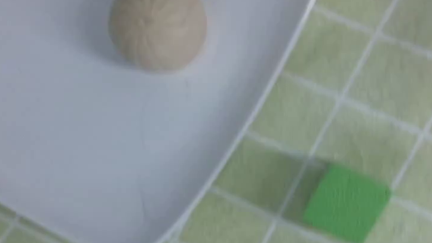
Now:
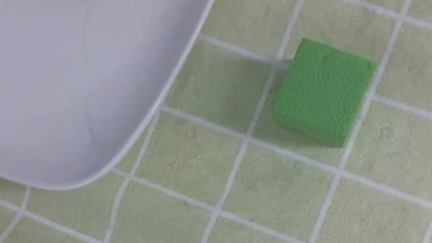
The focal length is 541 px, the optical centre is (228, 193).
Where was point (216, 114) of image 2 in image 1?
[252, 193]
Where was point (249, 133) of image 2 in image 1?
[279, 214]
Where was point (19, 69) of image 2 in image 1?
[82, 138]
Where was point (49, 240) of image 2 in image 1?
out of view
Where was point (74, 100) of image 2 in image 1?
[129, 171]
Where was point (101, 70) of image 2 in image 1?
[154, 147]
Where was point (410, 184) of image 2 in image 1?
out of view
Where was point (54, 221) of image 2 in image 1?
out of view
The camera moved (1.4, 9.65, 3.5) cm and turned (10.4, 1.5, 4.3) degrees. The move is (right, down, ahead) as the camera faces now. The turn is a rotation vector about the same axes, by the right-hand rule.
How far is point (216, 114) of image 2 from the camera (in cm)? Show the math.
Match in image 1: (252, 193)
Lens distortion: small
Without the rotation = (252, 193) rotated by (-10.4, -1.5, -4.3) degrees = (242, 291)
Parallax in y = 291 - 114 = 177 px
Pixels from centre = 291 - 193 = 98 px
Depth = (focal length * move down - pixels from centre * move ahead) / parallax = (541 * 9.65 - 98 * 3.5) / 177 = (5220.65 - 343) / 177 = 4877.65 / 177 = 27.6 cm
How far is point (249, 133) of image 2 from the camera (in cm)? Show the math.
Match in image 1: (279, 214)
Lens distortion: small
Without the rotation = (279, 214) rotated by (-10.4, -1.5, -4.3) degrees = (271, 310)
Parallax in y = 310 - 133 = 177 px
Pixels from centre = 310 - 193 = 117 px
Depth = (focal length * move down - pixels from centre * move ahead) / parallax = (541 * 9.65 - 117 * 3.5) / 177 = (5220.65 - 409.5) / 177 = 4811.15 / 177 = 27.2 cm
